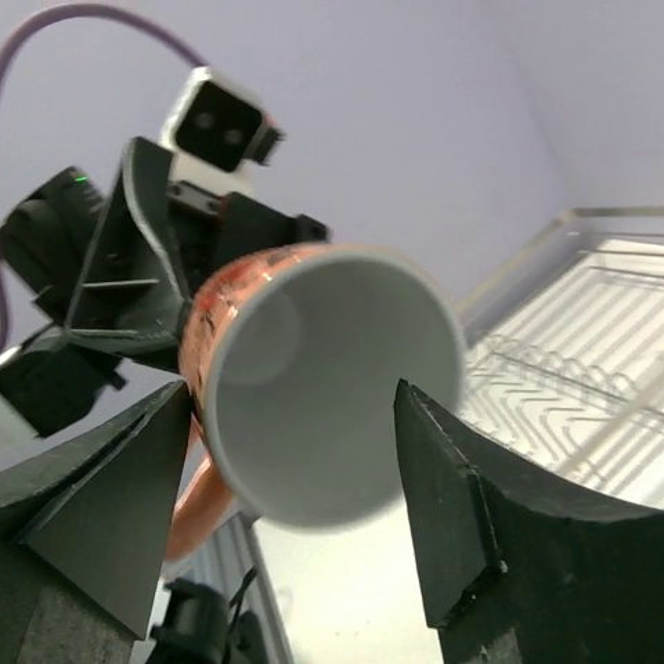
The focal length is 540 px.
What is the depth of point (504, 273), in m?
0.847
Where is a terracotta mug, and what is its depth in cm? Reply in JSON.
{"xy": [303, 338], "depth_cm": 20.7}
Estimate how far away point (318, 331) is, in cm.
20.1
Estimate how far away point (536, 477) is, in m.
0.083
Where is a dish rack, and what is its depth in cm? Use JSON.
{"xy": [607, 381], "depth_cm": 61.4}
